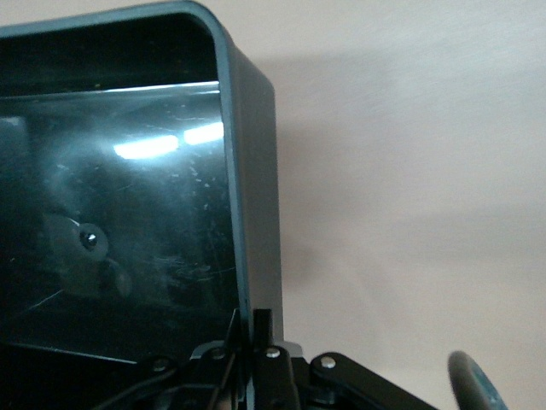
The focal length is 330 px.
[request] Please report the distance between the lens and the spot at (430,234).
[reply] ~9.6 inches
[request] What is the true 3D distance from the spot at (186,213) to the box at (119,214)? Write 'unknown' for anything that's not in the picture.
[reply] ~2.1 inches
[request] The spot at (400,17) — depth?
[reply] ~8.1 inches
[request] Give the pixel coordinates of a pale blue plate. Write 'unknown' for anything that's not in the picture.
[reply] unknown
